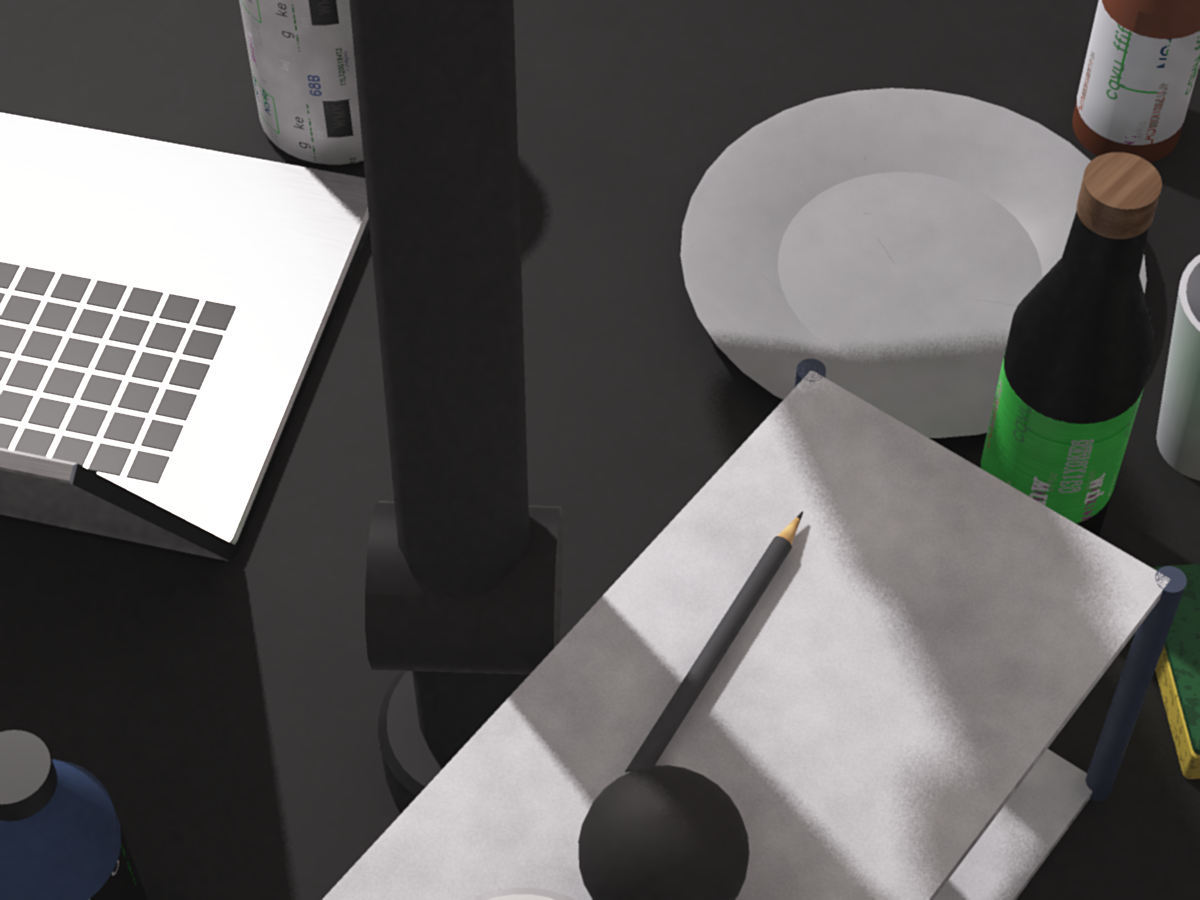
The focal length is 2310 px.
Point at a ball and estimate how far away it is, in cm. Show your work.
Pixel: (663, 839)
Opposite edges: (580, 832), (746, 832)
Size in pixels = 746 - 580 = 166 px
Actual size ≈ 5.4 cm
Depth = focal length * actual size / size in pixels = 2310 * 5.4 / 166 = 75.1 cm
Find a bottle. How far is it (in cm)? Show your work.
Pixel: (1080, 352)
Opposite edges: (1013, 315), (1152, 356)
Size in pixels = sqrt((1152 - 1013)^2 + (356 - 315)^2) = 145 px
Actual size ≈ 5.9 cm
Depth = focal length * actual size / size in pixels = 2310 * 5.9 / 145 = 94.0 cm
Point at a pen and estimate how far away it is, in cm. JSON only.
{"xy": [714, 649], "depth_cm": 83.6}
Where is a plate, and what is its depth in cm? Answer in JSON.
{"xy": [881, 247], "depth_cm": 117.4}
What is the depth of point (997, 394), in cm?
100.1
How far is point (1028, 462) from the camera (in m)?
0.998
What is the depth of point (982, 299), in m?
1.153
